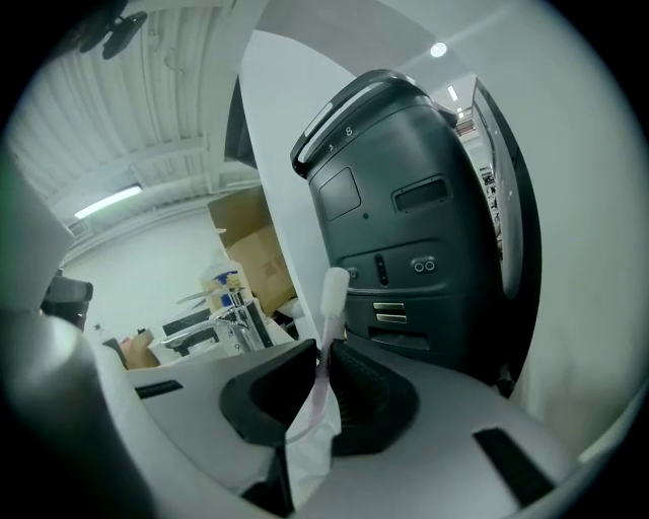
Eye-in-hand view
depth of point (427, 308)
Report lengths in centimeters. No need to be exact.
Answer: ~34 centimetres.
How far away does point (263, 225) sit from the point where this was shot? Report lengths in centimeters. No need to be exact.
Answer: ~89 centimetres.
Need depth of point (445, 264) from the camera. Report lengths in centimeters. No need to be exact.
Answer: ~29 centimetres.
Which one's further back, point (424, 252) or point (281, 208)?
Answer: Point (281, 208).
Point (196, 199) or point (438, 350): which one is farther away from the camera?
Answer: Point (196, 199).
What's the straight distance from point (427, 308) over to point (281, 208)? Report lengths in centimeters. No need to be exact.
Answer: ~71 centimetres.
